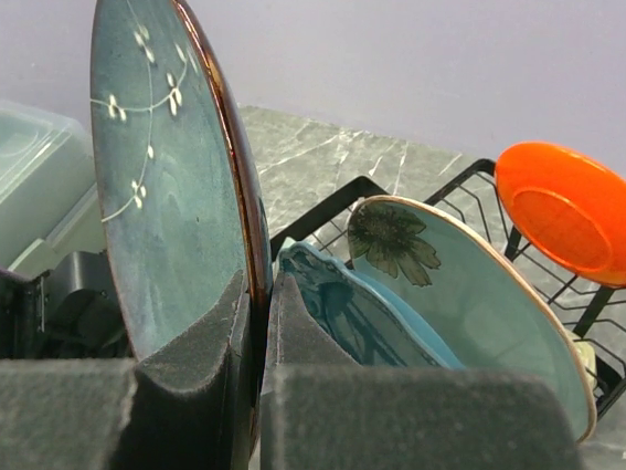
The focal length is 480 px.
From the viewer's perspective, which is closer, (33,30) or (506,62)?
(506,62)

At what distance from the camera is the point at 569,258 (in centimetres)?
40.7

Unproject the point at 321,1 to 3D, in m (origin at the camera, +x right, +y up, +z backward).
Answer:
(0.013, 0.356, -0.721)

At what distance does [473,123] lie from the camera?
0.769 metres

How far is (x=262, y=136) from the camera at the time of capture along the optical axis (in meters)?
0.897

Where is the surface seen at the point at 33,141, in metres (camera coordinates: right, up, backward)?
(-0.387, 0.130, -0.633)

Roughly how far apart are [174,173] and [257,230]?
11.2 centimetres

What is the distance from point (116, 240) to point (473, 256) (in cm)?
20.9

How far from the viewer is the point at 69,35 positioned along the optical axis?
79.9 cm

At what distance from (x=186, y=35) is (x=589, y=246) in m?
0.347

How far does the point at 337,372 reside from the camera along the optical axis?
0.111 ft

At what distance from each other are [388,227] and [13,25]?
2.336 ft

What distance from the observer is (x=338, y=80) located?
0.822m

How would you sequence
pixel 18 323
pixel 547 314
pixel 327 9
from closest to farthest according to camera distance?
pixel 547 314 < pixel 18 323 < pixel 327 9

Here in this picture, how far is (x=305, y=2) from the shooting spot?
73.4cm

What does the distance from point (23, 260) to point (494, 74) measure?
0.695 m

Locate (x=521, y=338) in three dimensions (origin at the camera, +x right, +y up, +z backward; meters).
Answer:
(0.118, -0.059, -0.280)

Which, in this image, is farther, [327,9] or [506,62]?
[327,9]

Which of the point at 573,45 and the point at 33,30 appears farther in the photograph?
the point at 33,30

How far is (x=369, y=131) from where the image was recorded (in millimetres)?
875

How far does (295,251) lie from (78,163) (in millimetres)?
516

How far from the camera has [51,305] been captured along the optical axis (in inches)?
13.06

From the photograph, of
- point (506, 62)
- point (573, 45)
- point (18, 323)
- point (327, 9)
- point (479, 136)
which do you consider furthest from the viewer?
point (479, 136)
